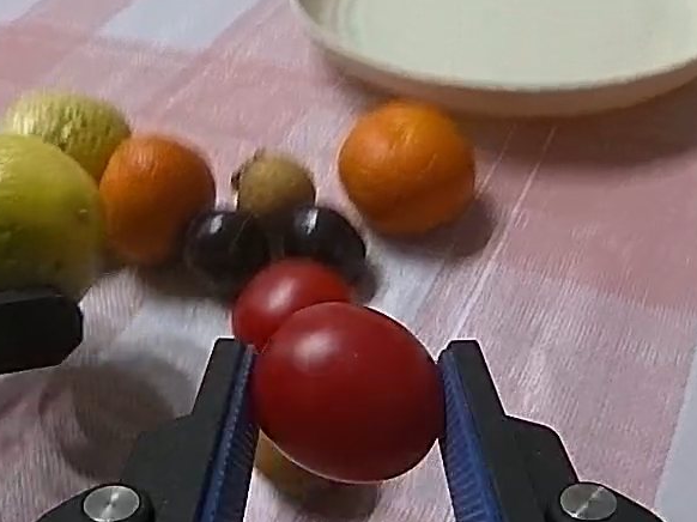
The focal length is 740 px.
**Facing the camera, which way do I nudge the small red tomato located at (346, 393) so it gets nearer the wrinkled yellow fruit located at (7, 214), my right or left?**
right

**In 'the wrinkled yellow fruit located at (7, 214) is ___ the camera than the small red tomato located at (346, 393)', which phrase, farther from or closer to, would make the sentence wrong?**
closer to

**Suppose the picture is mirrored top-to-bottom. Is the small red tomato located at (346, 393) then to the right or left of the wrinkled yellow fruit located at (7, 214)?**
right

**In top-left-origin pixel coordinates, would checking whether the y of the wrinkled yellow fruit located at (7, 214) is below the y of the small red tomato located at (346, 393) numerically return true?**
yes

